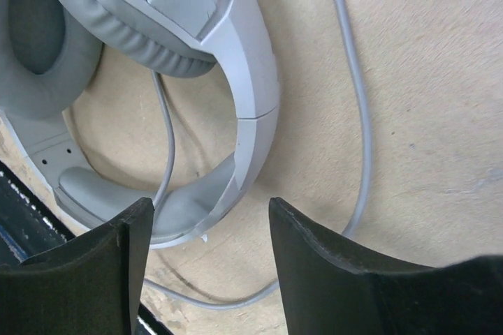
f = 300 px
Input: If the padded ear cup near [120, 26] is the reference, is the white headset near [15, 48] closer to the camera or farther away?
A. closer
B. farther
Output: B
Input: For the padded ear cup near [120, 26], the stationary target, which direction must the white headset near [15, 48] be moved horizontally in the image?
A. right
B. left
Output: A
